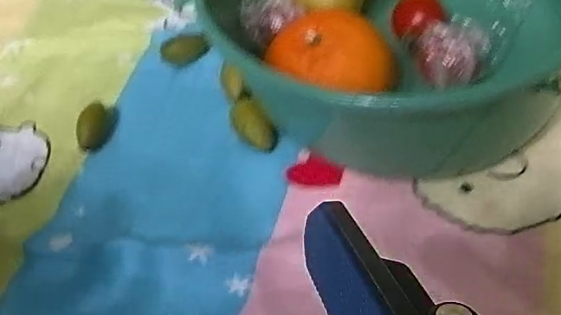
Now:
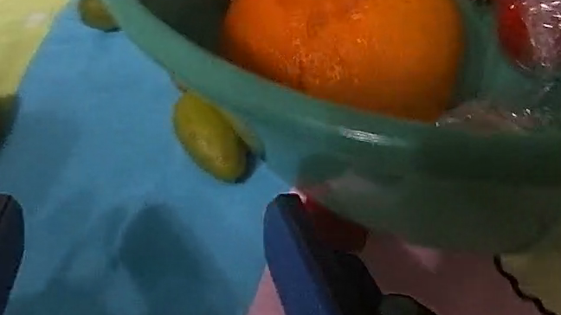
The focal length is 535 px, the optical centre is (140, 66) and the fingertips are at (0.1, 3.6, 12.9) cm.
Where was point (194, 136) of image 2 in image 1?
[244, 124]
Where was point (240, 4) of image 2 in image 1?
[272, 50]
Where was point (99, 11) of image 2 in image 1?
[176, 52]
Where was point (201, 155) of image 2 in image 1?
[247, 135]
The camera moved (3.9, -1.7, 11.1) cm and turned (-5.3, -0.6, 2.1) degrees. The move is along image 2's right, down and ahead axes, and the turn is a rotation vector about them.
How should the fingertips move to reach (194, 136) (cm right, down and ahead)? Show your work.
Match in image 1: (244, 124)
Lens distortion: small
Without the rotation = (244, 124) rotated by (5.3, 0.6, -2.1) degrees = (250, 70)
Shift in y = 70 - 136 = -66 px
Pixels from centre = 70 - 66 = 4 px
Depth = (focal length × move down - pixels from centre × move ahead) / shift = (535 × (-1.7) - 4 × 11.1) / (-66) = (-909.5 - 44.4) / (-66) = -953.9 / (-66) = 14.5 cm
Right of the camera = (x - centre x) × depth / focal length = (194 - 140) × 14.5 / 535 = 1.5 cm
Down from the camera = (y - centre y) × depth / focal length = (136 - 66) × 14.5 / 535 = 1.9 cm
From the fingertips = (right, down, depth) - fingertips = (1.5, 1.9, 14.5) - (0.1, 3.6, 12.9) = (1.4, -1.7, 1.6) cm
Would the fingertips close on that exact spot? no
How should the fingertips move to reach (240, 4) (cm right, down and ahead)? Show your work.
Match in image 1: (272, 50)
Lens distortion: too large to triangulate
Depth by eye ≈ 13.1 cm
Right of the camera = (x - centre x) × depth / focal length = (240 - 140) × 13.1 / 535 = 2.4 cm
Down from the camera = (y - centre y) × depth / focal length = (4 - 66) × 13.1 / 535 = -1.5 cm
From the fingertips = (right, down, depth) - fingertips = (2.4, -1.5, 13.1) - (0.1, 3.6, 12.9) = (2.3, -5.1, 0.2) cm
Would the fingertips close on that exact spot? no
